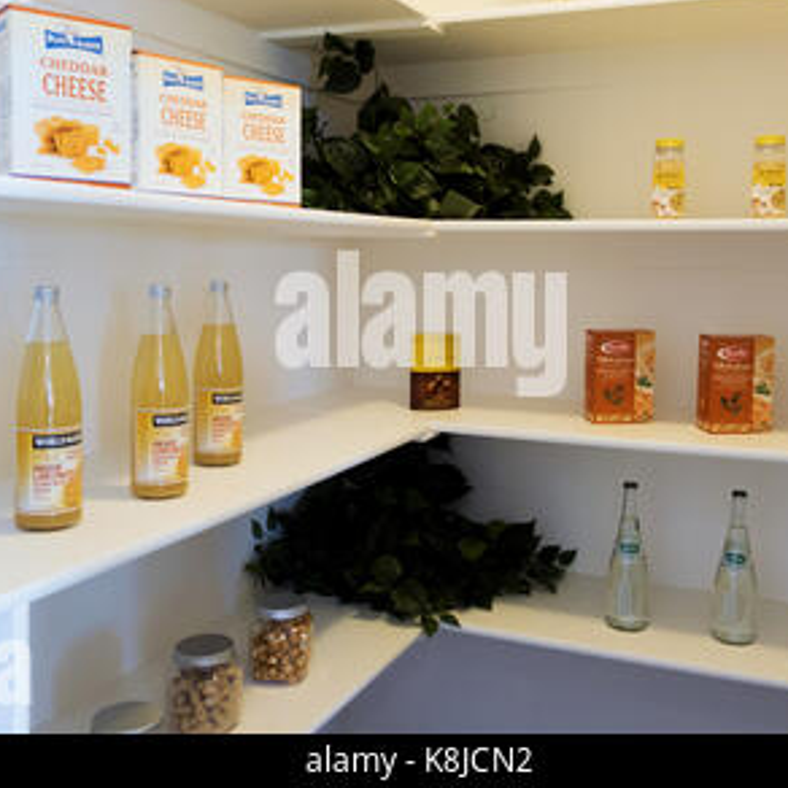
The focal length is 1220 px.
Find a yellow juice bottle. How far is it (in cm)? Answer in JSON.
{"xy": [49, 425], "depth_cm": 145.0}
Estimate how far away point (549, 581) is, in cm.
225.5
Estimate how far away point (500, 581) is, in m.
2.20
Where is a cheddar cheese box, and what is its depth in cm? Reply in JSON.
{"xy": [63, 98], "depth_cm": 138.2}
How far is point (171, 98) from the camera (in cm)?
150.8
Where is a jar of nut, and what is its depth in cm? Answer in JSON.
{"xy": [206, 686], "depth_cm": 169.1}
